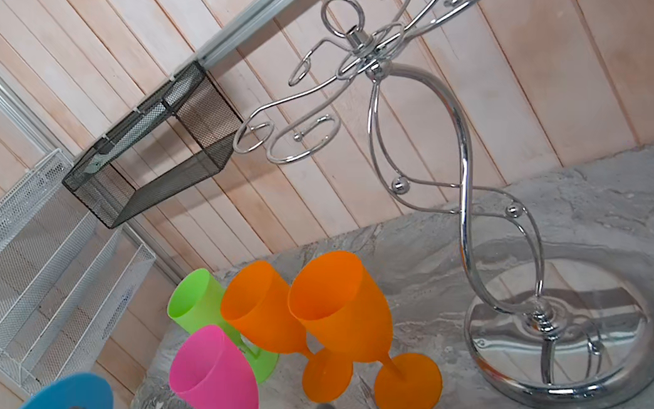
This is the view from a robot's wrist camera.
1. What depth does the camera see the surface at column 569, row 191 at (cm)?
~60.0 cm
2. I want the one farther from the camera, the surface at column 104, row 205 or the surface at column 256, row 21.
The surface at column 104, row 205
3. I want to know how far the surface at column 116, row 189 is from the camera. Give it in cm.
~77.8 cm
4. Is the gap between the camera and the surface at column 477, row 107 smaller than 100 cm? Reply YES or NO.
YES
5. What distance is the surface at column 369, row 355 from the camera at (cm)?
~44.7 cm
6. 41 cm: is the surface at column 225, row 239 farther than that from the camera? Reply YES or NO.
YES
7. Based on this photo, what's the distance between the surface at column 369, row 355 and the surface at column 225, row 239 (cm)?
~53.3 cm
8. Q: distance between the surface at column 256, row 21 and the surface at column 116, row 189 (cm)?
~44.9 cm
